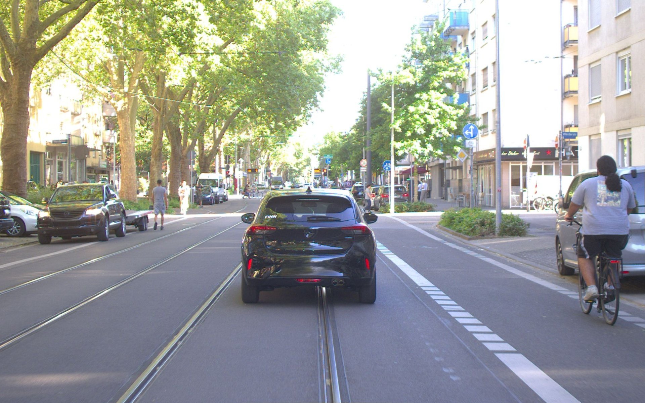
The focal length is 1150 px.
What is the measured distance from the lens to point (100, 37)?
57627 millimetres

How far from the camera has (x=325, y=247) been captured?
1364 cm

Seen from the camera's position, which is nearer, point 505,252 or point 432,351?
point 432,351

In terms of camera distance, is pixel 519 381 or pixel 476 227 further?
pixel 476 227

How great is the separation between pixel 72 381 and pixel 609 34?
3703 centimetres

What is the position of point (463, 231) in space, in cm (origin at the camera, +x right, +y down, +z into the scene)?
(467, 111, 3749)

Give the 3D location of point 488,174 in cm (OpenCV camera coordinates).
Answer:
(1068, -144, 7285)

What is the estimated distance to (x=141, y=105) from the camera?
6843 cm

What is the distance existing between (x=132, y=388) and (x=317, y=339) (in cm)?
310

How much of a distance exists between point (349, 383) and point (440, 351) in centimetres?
207

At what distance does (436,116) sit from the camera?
61.9 metres

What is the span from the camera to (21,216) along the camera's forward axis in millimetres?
35694

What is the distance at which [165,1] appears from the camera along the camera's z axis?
46980 millimetres

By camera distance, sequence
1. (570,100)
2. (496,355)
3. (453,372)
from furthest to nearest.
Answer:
(570,100) > (496,355) > (453,372)

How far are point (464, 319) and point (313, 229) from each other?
2.06m

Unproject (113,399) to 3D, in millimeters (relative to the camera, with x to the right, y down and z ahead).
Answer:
(-1491, 1442, 8278)

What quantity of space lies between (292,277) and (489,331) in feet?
8.05

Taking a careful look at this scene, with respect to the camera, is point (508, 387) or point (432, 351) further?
point (432, 351)

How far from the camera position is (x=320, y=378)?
29.8 ft

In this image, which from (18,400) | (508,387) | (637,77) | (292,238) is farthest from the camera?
(637,77)

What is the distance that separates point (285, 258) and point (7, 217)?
2123 centimetres

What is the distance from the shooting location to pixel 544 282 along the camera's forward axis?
19144 millimetres

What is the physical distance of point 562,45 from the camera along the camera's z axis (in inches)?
2518
